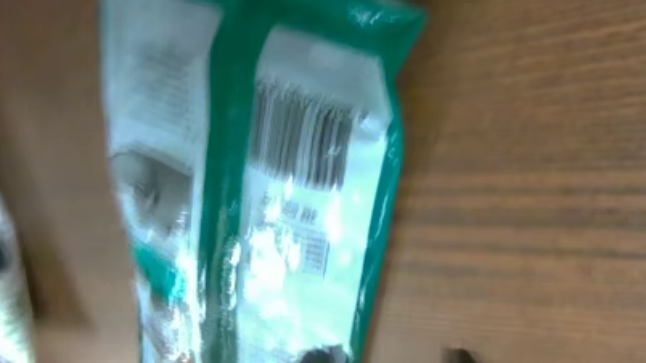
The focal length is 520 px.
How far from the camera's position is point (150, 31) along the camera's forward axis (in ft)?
0.627

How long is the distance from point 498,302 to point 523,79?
78 millimetres

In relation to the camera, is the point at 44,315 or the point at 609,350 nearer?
the point at 609,350

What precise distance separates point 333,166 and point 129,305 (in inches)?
7.98

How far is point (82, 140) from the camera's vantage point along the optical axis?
283 mm

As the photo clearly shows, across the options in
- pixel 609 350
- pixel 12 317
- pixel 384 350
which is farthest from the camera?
pixel 12 317

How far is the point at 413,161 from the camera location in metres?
0.177

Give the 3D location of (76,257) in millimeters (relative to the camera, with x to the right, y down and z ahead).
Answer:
(-147, 46, 331)

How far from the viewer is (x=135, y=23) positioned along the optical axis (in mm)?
194

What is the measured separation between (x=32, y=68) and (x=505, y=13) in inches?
9.67

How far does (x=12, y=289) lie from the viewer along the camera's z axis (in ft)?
1.119

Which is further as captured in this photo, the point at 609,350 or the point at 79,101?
the point at 79,101

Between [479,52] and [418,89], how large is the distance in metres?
0.023

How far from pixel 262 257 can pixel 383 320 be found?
0.055 m

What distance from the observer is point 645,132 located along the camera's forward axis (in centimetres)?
13.3

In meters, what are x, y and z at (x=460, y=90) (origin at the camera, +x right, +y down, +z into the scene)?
(0.043, -0.028, 0.159)

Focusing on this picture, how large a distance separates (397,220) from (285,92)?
62mm

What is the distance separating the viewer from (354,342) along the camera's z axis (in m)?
0.210

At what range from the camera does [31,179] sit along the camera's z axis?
32.7 centimetres

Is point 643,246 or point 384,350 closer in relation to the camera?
point 643,246

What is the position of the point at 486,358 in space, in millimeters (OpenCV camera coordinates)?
(61, 66, 187)

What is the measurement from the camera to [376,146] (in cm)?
16.0

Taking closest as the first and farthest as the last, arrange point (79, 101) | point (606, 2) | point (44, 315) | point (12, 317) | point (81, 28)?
point (606, 2), point (81, 28), point (79, 101), point (12, 317), point (44, 315)
